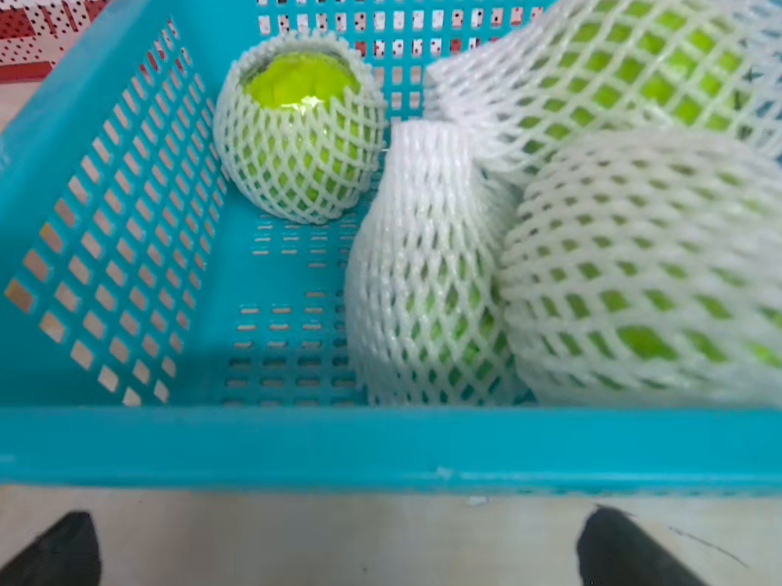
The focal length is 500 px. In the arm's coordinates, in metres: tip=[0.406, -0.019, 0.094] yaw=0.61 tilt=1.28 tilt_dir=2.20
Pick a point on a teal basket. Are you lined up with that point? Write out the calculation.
Teal basket: at (311, 448)
Spot straight below the gripper: (339, 538)
Offset right in the image ~ -0.003 m
Offset up in the image ~ 0.006 m
Image right, in the arm's axes = (cos(yaw), sin(yaw)) = (cos(0.61), sin(0.61)) = (0.820, 0.573)
Image up, in the arm's axes = (-sin(yaw), cos(yaw)) = (-0.573, 0.820)
Move = offset right * image right + offset up * image up = -0.003 * (0.820, 0.573) + 0.006 * (-0.573, 0.820) = (-0.006, 0.003) m
New position = tip + move = (0.406, -0.019) + (-0.006, 0.003) = (0.400, -0.016) m
Distance to move = sqrt((-0.006)**2 + 0.003**2) = 0.007 m
Lined up (within 0.02 m)? 0.007 < 0.02, so yes
